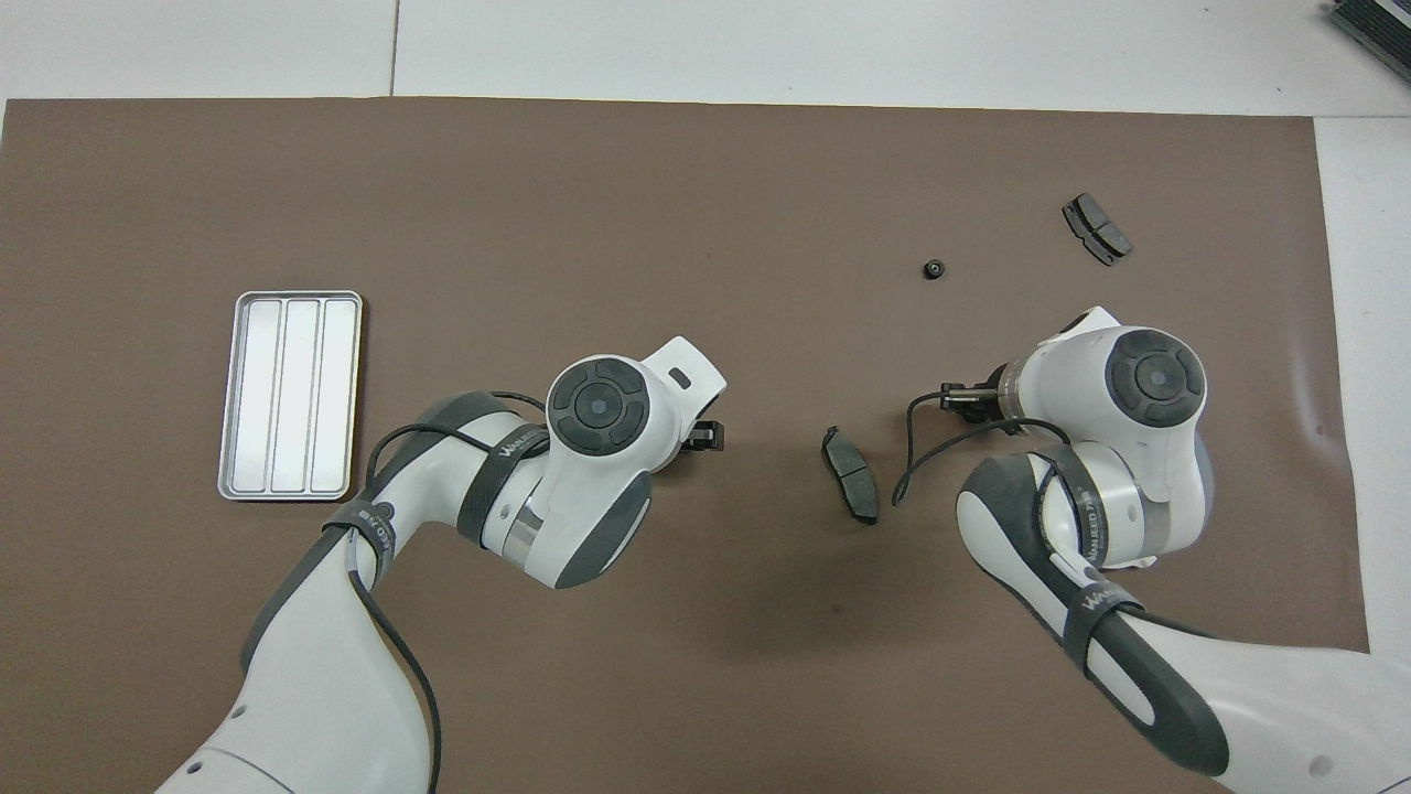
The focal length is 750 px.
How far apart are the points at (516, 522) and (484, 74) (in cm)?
64.0
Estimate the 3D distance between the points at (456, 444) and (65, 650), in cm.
62.9
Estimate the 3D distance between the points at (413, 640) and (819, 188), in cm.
71.0
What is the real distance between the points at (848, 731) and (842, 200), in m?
0.613
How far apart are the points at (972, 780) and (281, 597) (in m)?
0.726
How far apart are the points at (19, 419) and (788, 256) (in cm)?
91.0
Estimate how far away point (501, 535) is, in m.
0.554
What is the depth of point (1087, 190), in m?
0.920
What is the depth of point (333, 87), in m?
0.932
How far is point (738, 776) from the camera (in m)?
0.824
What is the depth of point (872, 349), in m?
0.890
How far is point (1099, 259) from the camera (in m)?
0.898
